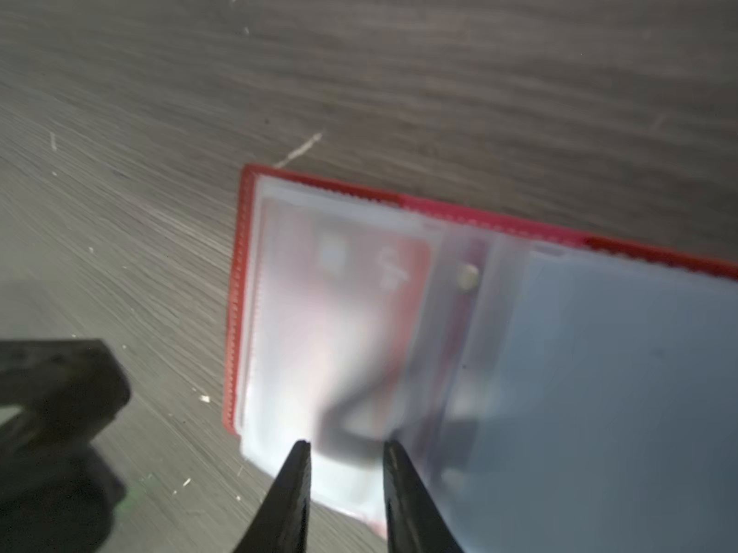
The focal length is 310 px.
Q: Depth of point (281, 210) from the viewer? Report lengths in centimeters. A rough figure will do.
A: roughly 11 centimeters
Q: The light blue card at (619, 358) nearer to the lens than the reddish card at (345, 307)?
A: yes
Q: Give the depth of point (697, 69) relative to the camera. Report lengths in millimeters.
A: roughly 61 millimeters
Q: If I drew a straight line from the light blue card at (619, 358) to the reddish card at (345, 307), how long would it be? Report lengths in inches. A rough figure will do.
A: roughly 3 inches
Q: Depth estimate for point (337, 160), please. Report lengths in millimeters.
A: roughly 95 millimeters
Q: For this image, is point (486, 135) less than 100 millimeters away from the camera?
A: yes
